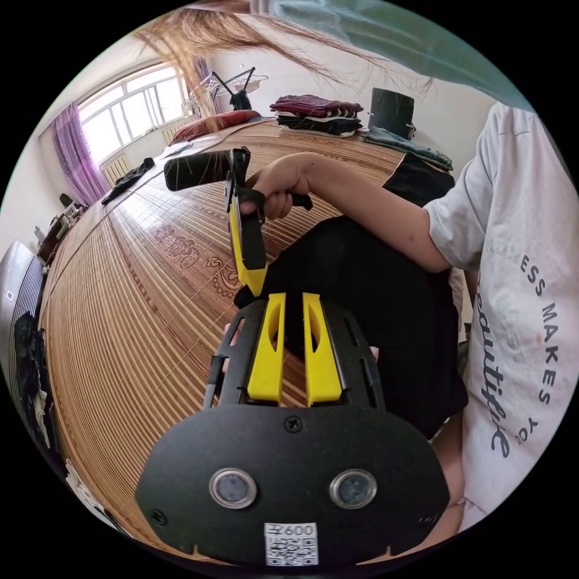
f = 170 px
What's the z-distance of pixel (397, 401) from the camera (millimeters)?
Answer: Roughly 211 mm.
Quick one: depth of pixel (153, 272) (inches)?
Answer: Close to 14.7 in.
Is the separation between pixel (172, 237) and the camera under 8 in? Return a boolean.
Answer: false
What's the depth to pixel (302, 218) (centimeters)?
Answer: It's about 43.2 cm away.
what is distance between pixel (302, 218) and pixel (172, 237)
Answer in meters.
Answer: Best guess: 0.403 m.
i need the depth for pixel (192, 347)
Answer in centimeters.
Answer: Looks like 28.4 cm.
